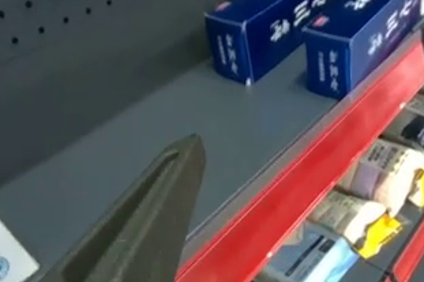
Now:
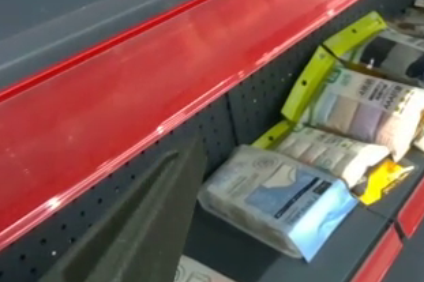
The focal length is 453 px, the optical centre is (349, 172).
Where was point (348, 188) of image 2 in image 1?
[349, 244]
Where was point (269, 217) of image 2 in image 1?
[281, 274]
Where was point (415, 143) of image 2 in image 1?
[409, 198]
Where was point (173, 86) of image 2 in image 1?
[232, 270]
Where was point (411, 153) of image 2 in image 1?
[405, 208]
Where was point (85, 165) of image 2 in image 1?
out of view
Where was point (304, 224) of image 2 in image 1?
[311, 280]
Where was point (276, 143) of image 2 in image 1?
hidden
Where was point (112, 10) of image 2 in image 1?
[195, 233]
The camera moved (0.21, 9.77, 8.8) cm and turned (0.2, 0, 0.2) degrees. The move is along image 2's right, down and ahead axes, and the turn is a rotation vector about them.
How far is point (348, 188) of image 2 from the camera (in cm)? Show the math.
Same point in image 1: (349, 244)
Lens distortion: small
Without the rotation = (349, 244) rotated by (-0.2, 0, -0.2) degrees = (349, 246)
Disparity in y = 246 - 188 = 58 px
Pixels from centre = 246 - 172 = 74 px
Depth = (focal length * move down - pixels from centre * move ahead) / disparity = (453 * 9.77 - 74 * 8.8) / 58 = (4425.81 - 651.2) / 58 = 3774.61 / 58 = 65.1 cm
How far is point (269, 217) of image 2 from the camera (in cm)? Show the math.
Same point in image 1: (281, 274)
Lens distortion: small
Without the rotation = (281, 274) rotated by (-0.2, 0, -0.2) degrees = (281, 276)
Disparity in y = 276 - 217 = 59 px
Pixels from centre = 276 - 172 = 104 px
Depth = (focal length * move down - pixels from centre * move ahead) / disparity = (453 * 9.77 - 104 * 8.8) / 59 = (4425.81 - 915.2) / 59 = 3510.61 / 59 = 59.5 cm
